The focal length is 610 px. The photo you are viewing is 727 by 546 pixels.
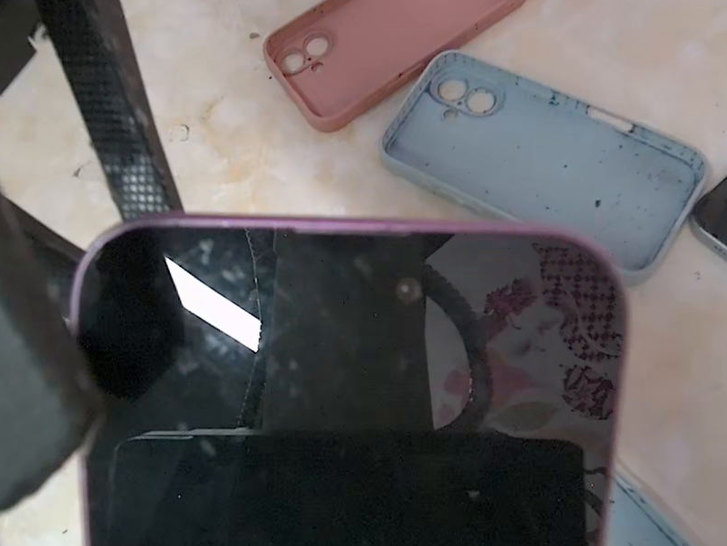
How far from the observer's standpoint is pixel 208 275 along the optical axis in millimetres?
75

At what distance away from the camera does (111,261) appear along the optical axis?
0.241 feet

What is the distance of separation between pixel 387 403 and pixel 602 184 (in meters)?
0.267

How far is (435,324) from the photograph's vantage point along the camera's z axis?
0.249 ft

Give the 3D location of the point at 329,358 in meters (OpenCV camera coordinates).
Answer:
(-0.005, 0.010, 0.076)

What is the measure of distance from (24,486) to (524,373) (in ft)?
0.190

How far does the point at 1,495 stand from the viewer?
57 mm

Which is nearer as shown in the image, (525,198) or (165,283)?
(165,283)

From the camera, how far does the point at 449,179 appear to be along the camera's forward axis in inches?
12.89

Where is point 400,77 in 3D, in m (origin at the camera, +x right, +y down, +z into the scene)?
(0.019, -0.100, 0.358)

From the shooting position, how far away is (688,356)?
0.269 meters

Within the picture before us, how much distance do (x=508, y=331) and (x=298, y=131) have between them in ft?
0.981

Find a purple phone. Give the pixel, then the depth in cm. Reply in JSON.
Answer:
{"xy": [339, 393], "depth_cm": 7.7}

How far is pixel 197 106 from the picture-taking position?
0.379m

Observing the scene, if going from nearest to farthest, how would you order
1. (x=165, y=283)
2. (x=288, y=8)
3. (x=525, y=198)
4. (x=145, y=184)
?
(x=165, y=283) < (x=145, y=184) < (x=525, y=198) < (x=288, y=8)

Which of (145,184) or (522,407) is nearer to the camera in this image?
(522,407)

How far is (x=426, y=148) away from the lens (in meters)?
0.338

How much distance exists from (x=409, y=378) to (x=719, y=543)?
8.76 inches
